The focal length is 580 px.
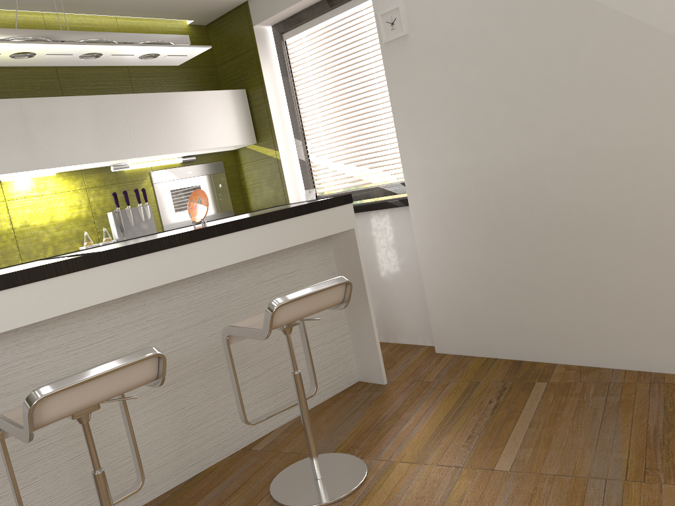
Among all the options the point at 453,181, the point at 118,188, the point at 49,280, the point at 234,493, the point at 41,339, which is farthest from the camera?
the point at 118,188

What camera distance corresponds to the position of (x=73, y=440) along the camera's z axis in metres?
2.38

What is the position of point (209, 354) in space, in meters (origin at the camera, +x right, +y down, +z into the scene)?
(-0.62, 0.49, 2.84)

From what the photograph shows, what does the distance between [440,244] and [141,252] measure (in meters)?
1.86

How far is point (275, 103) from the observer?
15.0 ft

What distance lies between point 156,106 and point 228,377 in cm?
216

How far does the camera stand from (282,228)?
9.63 feet

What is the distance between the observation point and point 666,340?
2.80 m

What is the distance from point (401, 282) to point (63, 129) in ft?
7.85

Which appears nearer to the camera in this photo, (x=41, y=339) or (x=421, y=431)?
(x=41, y=339)

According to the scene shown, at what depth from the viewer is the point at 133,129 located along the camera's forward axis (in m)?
3.97

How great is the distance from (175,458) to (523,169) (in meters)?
2.26

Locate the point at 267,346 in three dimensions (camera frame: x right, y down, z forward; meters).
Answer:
(-0.37, 0.50, 3.09)

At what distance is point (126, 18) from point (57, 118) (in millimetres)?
1161

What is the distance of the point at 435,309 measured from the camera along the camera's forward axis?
12.2ft

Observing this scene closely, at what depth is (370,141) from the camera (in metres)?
4.17

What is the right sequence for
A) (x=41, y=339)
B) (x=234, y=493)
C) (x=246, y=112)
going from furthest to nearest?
(x=246, y=112)
(x=234, y=493)
(x=41, y=339)

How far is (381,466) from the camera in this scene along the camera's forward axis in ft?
8.19

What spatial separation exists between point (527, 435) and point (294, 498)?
1.02m

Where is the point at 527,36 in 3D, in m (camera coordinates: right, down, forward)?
(0.95, -1.09, 2.93)

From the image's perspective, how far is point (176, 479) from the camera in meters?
2.69

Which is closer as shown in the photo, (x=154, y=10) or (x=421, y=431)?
(x=421, y=431)
